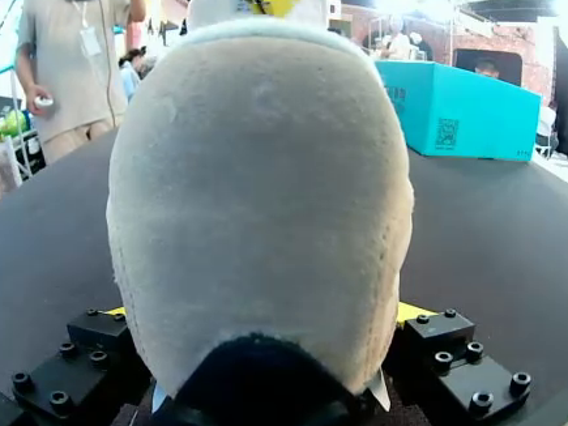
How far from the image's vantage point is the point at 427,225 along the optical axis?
208mm

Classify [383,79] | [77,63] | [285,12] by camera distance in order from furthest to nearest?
1. [77,63]
2. [383,79]
3. [285,12]

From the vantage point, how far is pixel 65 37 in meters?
0.574

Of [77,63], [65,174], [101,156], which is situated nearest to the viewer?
[65,174]

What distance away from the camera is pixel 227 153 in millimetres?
47

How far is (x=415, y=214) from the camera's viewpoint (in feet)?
0.728

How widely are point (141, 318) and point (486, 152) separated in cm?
50.9

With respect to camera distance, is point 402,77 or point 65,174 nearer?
point 65,174

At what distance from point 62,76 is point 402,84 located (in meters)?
1.018

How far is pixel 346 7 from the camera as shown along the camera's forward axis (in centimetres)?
401.3

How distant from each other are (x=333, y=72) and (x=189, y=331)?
5.9 centimetres

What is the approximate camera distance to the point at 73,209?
0.226 m

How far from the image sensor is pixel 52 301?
0.124m

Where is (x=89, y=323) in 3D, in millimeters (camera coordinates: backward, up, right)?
(-64, -35, -59)

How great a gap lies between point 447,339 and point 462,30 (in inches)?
244.21

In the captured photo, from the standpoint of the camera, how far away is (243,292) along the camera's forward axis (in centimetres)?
5.0

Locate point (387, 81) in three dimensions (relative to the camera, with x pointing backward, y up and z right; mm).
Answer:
(-451, 245, 198)

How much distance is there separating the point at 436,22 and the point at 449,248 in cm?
586.1

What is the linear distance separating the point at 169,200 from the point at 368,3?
5751 millimetres

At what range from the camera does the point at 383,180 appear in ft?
0.172

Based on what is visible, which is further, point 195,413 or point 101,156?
point 101,156

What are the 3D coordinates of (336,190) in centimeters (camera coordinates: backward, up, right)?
(-5.0, 0.4, 1.0)

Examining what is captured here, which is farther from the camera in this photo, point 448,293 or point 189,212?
point 448,293
